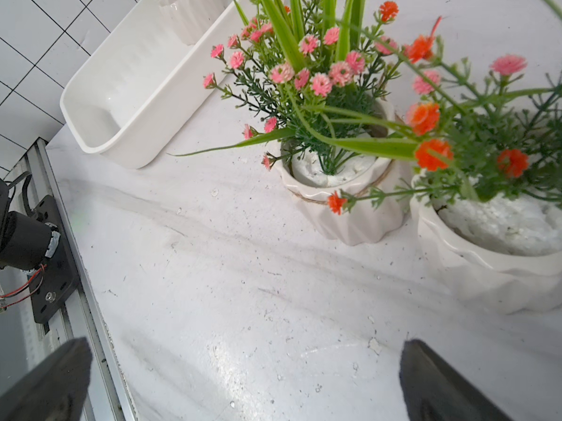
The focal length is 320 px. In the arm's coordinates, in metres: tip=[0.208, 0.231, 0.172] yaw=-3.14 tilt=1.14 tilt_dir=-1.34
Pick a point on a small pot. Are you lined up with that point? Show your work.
Small pot: at (502, 283)
Going straight down, the gripper lands at: (351, 391)
Error right in the picture ≈ 0.089 m
Error up in the picture ≈ 0.035 m
Picture right, in the arm's axes = (cos(yaw), sin(yaw)) = (cos(-3.14), sin(-3.14)) = (-1.000, -0.002)
Picture up, in the arm's axes = (-sin(yaw), cos(yaw)) = (0.002, -1.000)
Move = error right × picture right + error up × picture up = 0.089 × (-1.000, -0.002) + 0.035 × (0.002, -1.000) = (-0.089, -0.035) m
Target = tip + move = (0.208, 0.231) + (-0.089, -0.035) = (0.119, 0.196) m
Length of the move = √((-0.089)² + (-0.035)²) = 0.096 m
Lined up (within 0.02 m)? 0.096 ≥ 0.02, so no
